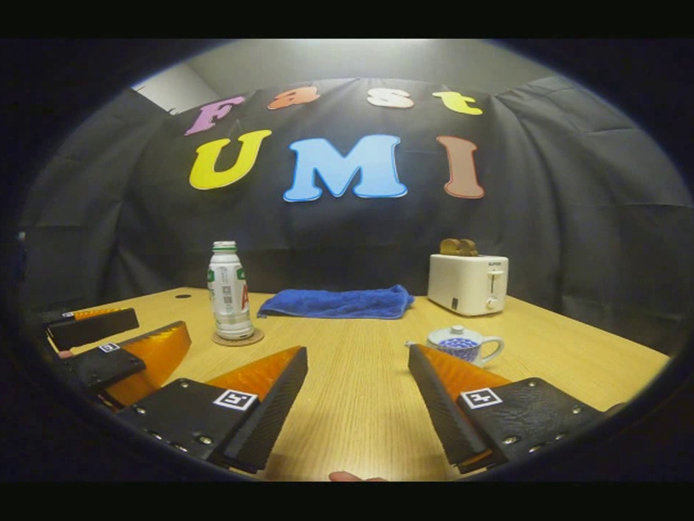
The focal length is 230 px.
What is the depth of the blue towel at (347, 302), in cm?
55.9
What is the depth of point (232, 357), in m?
0.287
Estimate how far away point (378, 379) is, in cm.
24.7
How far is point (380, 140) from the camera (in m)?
0.666
